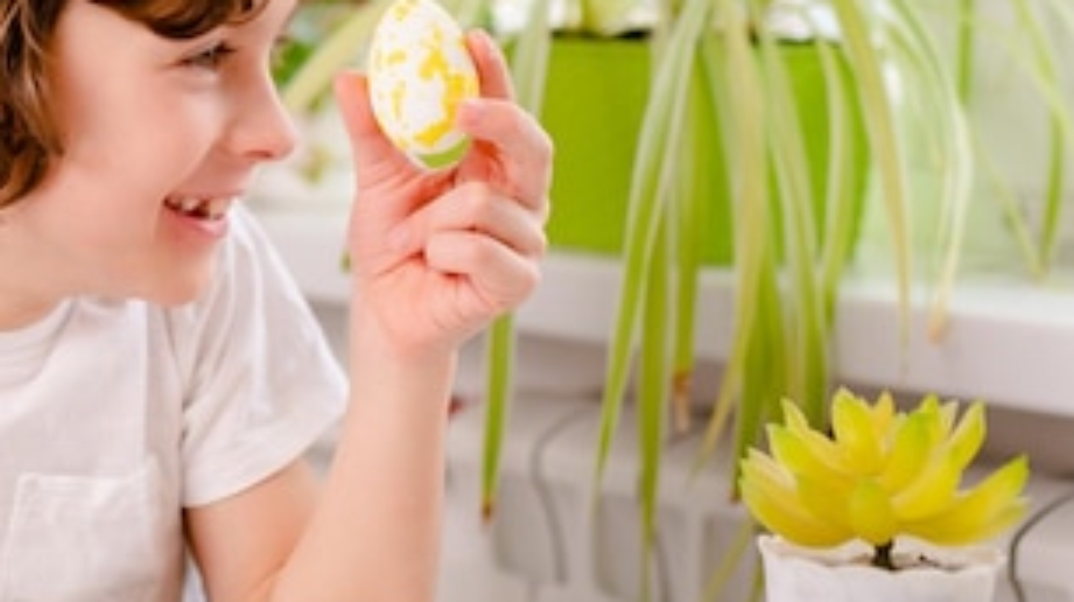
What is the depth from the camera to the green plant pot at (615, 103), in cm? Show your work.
Edge pixels: (550, 137), (864, 137)
Real size across the view ≈ 21.0 cm
Size in pixels = 864 − 550 = 314 px
Focal length ≈ 2850 px
Depth = focal length × real size / size in pixels = 2850 × 21.0 / 314 = 190.6 cm
